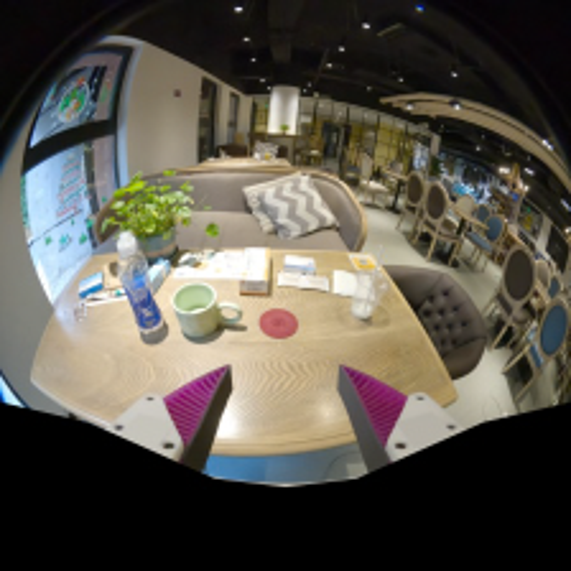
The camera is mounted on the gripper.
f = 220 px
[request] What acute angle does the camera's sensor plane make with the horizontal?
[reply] 51°
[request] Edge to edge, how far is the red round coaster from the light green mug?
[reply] 0.049 m
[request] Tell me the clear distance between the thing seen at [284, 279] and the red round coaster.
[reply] 0.102 m
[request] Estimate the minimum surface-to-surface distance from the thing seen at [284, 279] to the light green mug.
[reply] 0.176 m
